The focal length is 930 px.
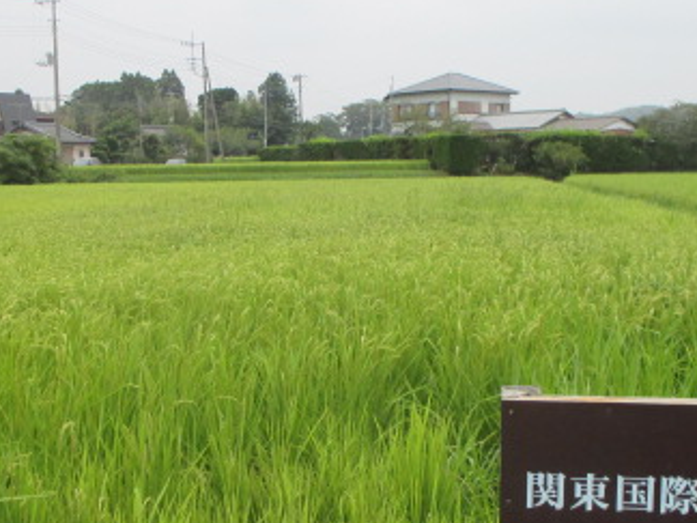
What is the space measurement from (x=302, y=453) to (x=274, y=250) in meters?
5.00

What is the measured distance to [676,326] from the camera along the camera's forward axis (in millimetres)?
4441

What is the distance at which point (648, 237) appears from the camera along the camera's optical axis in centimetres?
853

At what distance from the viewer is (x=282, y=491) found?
2541mm

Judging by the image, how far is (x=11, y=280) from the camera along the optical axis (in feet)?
18.7

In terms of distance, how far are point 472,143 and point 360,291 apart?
39.1 meters

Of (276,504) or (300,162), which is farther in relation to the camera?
(300,162)

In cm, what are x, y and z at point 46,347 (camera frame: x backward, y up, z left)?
(-349, -33, 115)

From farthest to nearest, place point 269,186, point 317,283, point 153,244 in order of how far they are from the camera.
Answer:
point 269,186, point 153,244, point 317,283

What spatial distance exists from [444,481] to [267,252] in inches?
202

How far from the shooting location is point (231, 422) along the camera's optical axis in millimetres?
2970

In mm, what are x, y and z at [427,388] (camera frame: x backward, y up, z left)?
(-3609, -498, -306)

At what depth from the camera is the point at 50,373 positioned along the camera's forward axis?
3331 mm

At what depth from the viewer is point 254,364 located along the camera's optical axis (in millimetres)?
3438

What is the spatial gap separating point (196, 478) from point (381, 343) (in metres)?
1.24

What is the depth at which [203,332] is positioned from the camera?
418cm

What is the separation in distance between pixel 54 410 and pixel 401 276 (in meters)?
3.02

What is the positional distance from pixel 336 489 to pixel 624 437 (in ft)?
4.55

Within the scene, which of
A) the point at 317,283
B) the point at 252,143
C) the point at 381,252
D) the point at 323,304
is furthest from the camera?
the point at 252,143

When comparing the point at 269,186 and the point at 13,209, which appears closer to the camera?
the point at 13,209

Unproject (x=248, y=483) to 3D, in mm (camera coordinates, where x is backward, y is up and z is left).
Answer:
(-2628, -639, 289)

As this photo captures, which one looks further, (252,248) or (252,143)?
(252,143)

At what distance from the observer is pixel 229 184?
1316 inches
